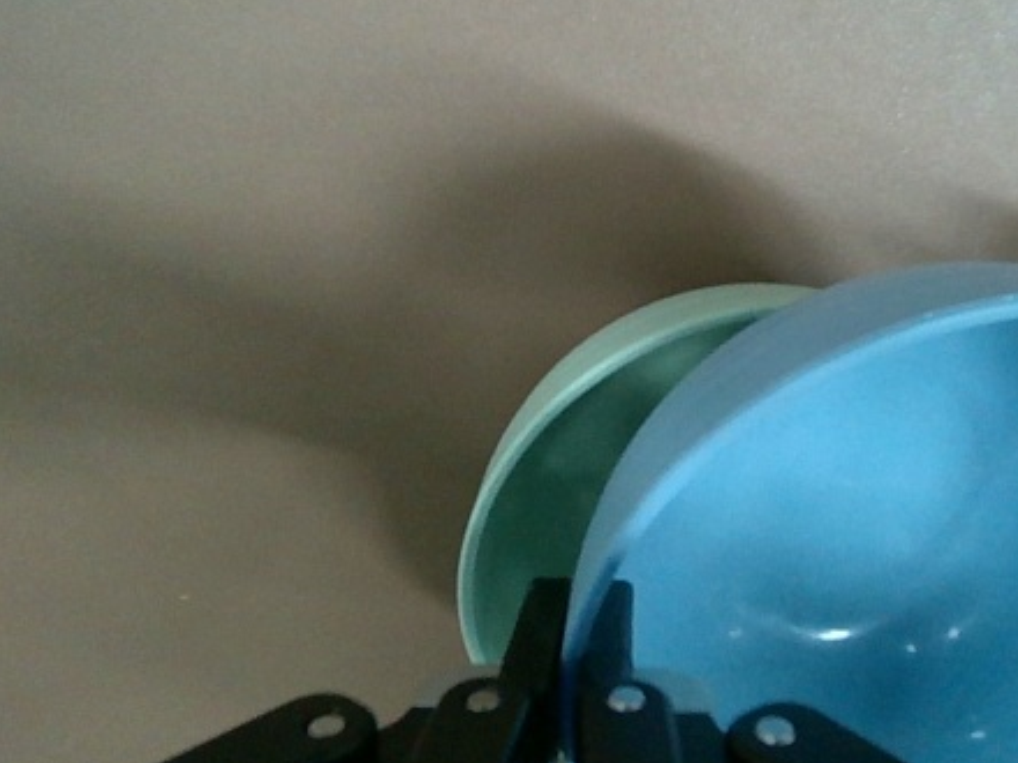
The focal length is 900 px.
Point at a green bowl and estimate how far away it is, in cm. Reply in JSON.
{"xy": [558, 454], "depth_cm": 21.2}
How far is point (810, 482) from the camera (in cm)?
18.4
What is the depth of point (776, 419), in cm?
17.5
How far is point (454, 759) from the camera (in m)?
0.100
